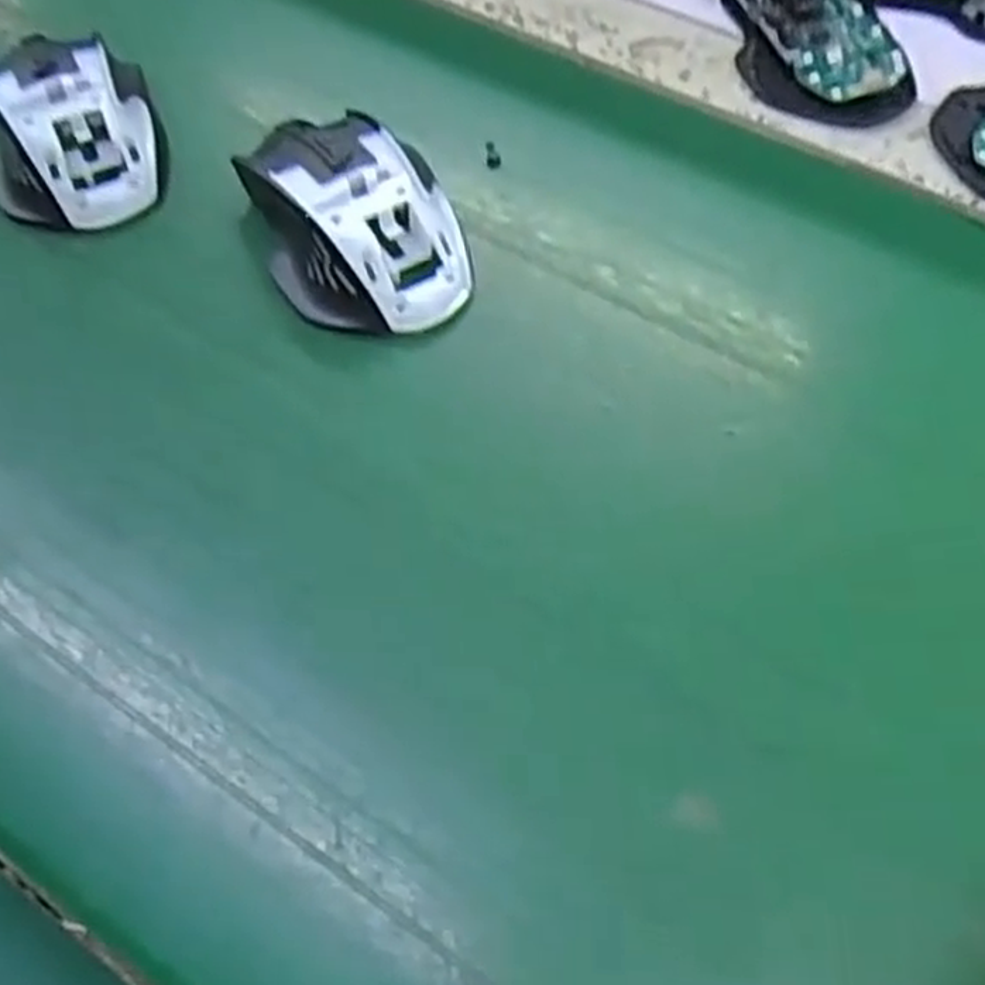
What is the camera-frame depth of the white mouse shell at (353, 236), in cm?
43.0
